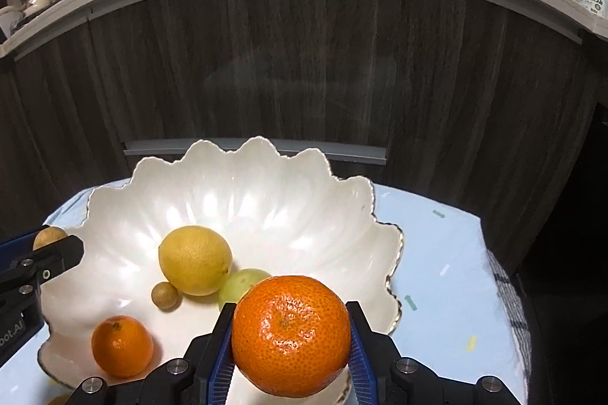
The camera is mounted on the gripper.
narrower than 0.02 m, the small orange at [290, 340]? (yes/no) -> no
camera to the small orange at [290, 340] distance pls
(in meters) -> 0.086 m
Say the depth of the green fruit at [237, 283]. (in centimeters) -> 19.8 cm
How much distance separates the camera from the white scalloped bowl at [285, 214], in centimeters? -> 28.7 cm
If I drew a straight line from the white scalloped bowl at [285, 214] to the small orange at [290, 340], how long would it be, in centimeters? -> 20.7 cm
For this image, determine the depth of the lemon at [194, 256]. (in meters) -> 0.210 m
